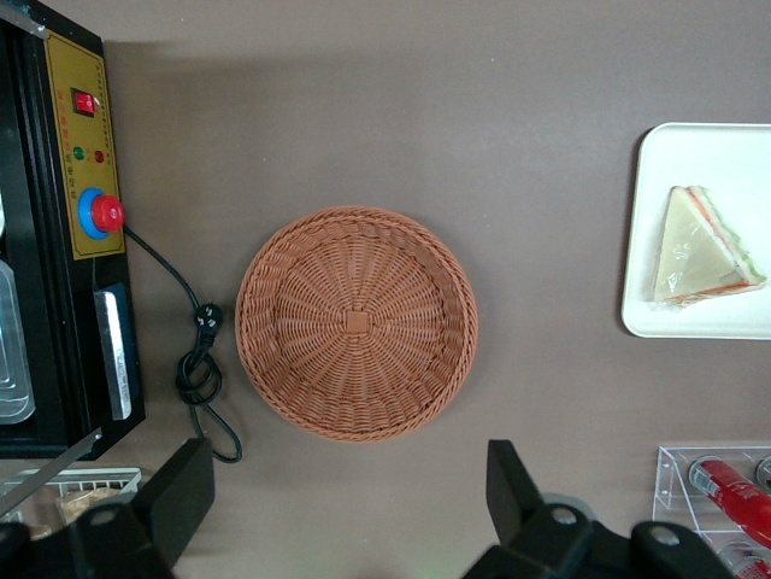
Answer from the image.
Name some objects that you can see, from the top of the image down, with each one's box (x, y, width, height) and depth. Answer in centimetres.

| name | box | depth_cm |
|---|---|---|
| black machine | [0, 0, 145, 458] | 50.1 |
| white rectangular tray | [622, 123, 149, 216] | 56.9 |
| wrapped sandwich | [653, 186, 113, 120] | 55.6 |
| round wicker basket | [236, 206, 242, 235] | 60.2 |
| black power cord | [123, 224, 119, 239] | 63.6 |
| clear plastic container | [0, 261, 35, 164] | 51.6 |
| red soda can | [689, 456, 82, 92] | 54.2 |
| white wire basket | [0, 467, 142, 63] | 67.8 |
| wrapped sandwich | [57, 487, 63, 38] | 64.2 |

